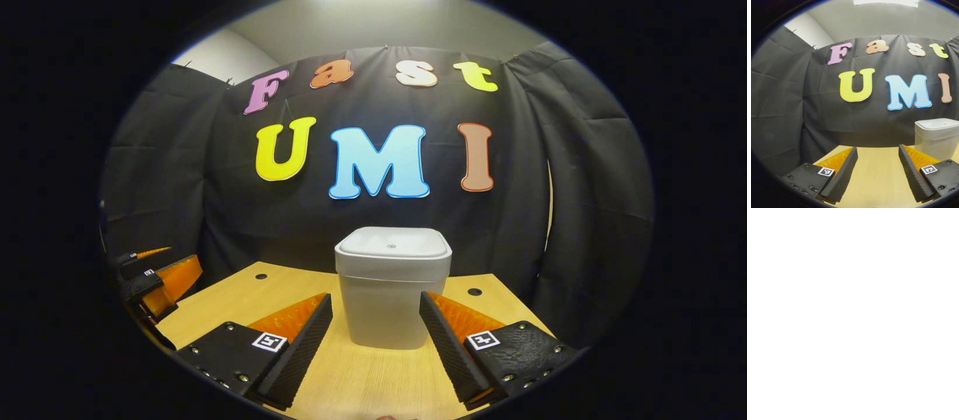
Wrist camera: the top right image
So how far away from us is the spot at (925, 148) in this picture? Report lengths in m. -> 0.264 m
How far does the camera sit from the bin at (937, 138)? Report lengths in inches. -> 9.4 in
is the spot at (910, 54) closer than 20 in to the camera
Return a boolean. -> false
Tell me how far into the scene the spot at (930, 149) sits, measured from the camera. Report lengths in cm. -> 24.7 cm
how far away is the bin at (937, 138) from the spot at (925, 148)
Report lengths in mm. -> 74 mm
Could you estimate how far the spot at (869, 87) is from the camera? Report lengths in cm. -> 80.7 cm
